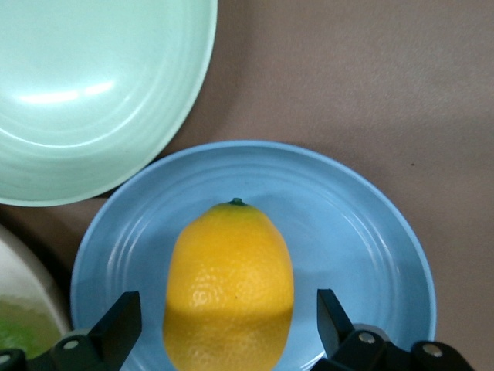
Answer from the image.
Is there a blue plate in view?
yes

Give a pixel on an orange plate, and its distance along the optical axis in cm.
No orange plate in view, so I can't say.

